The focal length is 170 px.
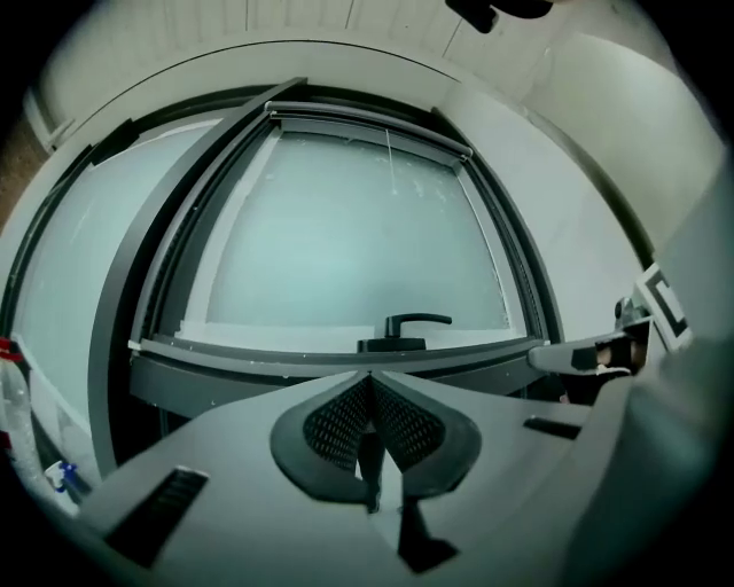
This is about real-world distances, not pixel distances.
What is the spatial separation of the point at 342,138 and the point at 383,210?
0.411m

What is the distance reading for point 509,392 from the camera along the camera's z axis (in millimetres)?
258

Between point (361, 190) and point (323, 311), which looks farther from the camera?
point (361, 190)

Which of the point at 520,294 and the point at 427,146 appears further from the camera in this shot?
the point at 427,146

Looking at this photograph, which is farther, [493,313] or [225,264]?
[493,313]

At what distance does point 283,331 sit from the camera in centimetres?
27.8

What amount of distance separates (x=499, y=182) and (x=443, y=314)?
0.570m

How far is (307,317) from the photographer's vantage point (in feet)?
0.978

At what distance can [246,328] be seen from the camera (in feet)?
0.860

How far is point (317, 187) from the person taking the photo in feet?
1.352

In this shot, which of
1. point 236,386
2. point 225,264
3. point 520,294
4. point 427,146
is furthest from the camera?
point 427,146

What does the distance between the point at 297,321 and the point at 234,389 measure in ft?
0.481

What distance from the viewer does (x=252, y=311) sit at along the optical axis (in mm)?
277

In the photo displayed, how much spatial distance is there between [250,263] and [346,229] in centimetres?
21.8

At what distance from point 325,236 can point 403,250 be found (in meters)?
0.181

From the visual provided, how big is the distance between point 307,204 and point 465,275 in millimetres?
438

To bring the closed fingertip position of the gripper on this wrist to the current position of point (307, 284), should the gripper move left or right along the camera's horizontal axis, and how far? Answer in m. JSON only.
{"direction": "left", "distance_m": 0.122}

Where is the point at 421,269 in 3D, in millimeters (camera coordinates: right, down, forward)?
(124, -46, 391)

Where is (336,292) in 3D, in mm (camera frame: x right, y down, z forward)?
(-60, 6, 326)

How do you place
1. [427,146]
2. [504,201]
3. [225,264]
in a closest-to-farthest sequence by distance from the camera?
[225,264], [504,201], [427,146]

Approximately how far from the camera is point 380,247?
0.387 m

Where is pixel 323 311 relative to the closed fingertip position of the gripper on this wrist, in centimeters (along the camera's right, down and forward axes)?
(-8.8, -1.4, 19.9)

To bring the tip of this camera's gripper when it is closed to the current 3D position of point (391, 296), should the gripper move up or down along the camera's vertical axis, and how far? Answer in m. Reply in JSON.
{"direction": "up", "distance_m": 0.040}

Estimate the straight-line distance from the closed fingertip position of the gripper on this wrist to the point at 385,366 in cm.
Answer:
13.6

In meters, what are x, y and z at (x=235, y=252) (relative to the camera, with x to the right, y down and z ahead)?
(-0.273, -0.077, 0.303)

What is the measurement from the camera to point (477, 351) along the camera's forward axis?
0.284m

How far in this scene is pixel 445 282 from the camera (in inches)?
15.60
